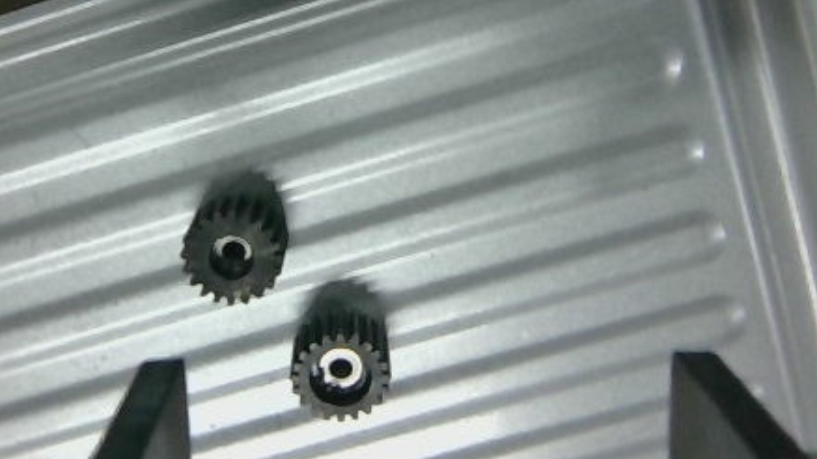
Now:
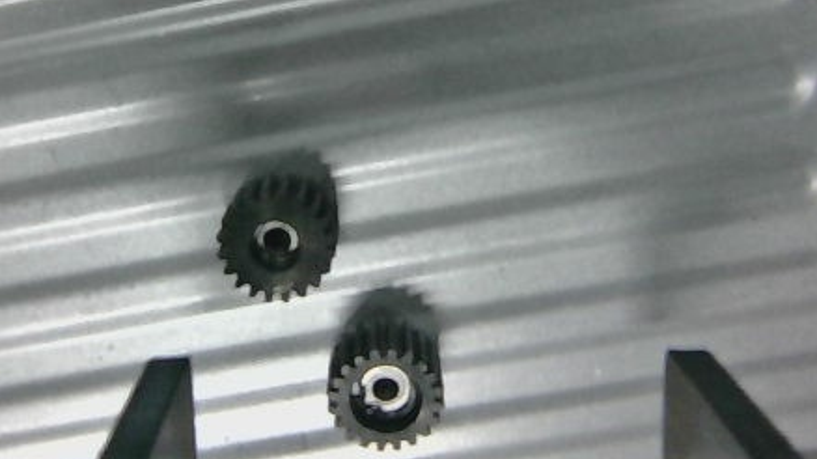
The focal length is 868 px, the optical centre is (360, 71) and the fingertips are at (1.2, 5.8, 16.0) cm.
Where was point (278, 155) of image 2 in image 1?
[230, 177]
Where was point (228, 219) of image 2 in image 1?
[189, 238]
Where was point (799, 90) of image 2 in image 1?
[668, 74]
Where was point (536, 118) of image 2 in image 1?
[446, 122]
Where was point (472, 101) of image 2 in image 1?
[390, 113]
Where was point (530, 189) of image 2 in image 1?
[448, 184]
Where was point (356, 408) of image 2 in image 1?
[316, 387]
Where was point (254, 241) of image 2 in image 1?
[214, 254]
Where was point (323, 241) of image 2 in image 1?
[271, 249]
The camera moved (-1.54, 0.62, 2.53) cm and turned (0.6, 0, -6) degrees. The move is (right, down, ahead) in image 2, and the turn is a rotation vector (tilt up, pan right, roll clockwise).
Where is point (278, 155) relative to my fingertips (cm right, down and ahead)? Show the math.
Match in image 1: (230, 177)
Lens distortion: small
Corrected for the turn = (230, 177) rotated by (-0.6, 0, 6) degrees = (219, 172)
Disparity in x = 219 - 278 = -59 px
Pixels from centre = 219 - 360 = -141 px
Depth = (focal length · move right - pixels from centre · move ahead) / disparity = (868 · (-1.54) - (-141) · 2.53) / (-59) = (-1336.72 - (-356.73)) / (-59) = -979.99 / (-59) = 16.6 cm
Right of the camera = (x - centre x) · depth / focal length = (278 - 360) · 16.6 / 868 = -1.6 cm
Down from the camera = (y - centre y) · depth / focal length = (155 - 71) · 16.6 / 868 = 1.6 cm
From the fingertips = (right, down, depth) - fingertips = (-1.6, 1.6, 16.6) - (1.2, 5.8, 16.0) = (-2.8, -4.2, 0.6) cm
Between the fingers? no
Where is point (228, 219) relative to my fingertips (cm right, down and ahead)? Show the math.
Match in image 1: (189, 238)
Lens distortion: small
Corrected for the turn = (189, 238) rotated by (-0.6, 0, 6) degrees = (172, 229)
Disparity in x = 172 - 228 = -56 px
Pixels from centre = 172 - 360 = -188 px
Depth = (focal length · move right - pixels from centre · move ahead) / disparity = (868 · (-1.54) - (-188) · 2.53) / (-56) = (-1336.72 - (-475.64)) / (-56) = -861.08 / (-56) = 15.4 cm
Right of the camera = (x - centre x) · depth / focal length = (228 - 360) · 15.4 / 868 = -2.3 cm
Down from the camera = (y - centre y) · depth / focal length = (219 - 71) · 15.4 / 868 = 2.6 cm
From the fingertips = (right, down, depth) - fingertips = (-2.3, 2.6, 15.4) - (1.2, 5.8, 16.0) = (-3.5, -3.2, -0.6) cm
Between the fingers? no
